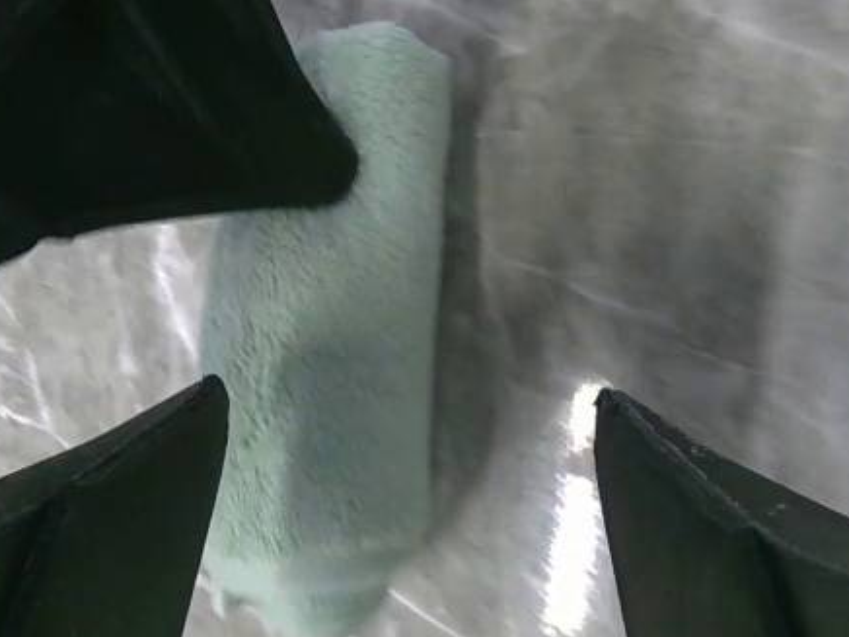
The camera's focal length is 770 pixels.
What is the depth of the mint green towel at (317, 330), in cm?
18.2
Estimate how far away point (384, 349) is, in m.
0.175
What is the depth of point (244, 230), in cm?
17.6
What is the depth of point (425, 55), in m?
0.184
